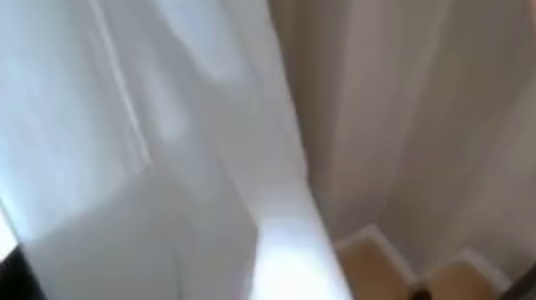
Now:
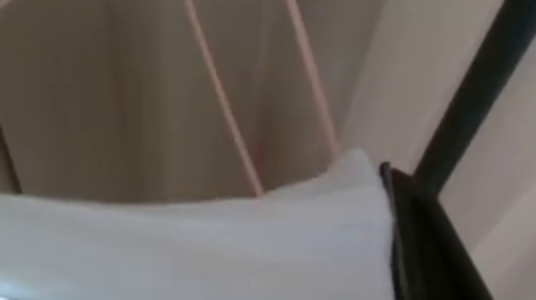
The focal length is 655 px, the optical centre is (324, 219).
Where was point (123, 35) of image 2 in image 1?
out of view
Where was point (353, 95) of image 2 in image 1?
out of view
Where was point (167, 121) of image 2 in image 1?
[355, 3]
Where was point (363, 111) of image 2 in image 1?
out of view
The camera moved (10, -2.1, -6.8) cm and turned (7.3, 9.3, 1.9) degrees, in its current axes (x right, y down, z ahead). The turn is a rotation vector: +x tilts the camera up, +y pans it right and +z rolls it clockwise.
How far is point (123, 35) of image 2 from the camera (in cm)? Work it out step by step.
In image 1: out of view, so can't triangulate
Estimated depth ~ 70.8 cm
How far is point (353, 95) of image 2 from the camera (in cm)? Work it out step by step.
In image 1: out of view, so can't triangulate
Estimated depth ~ 69.5 cm
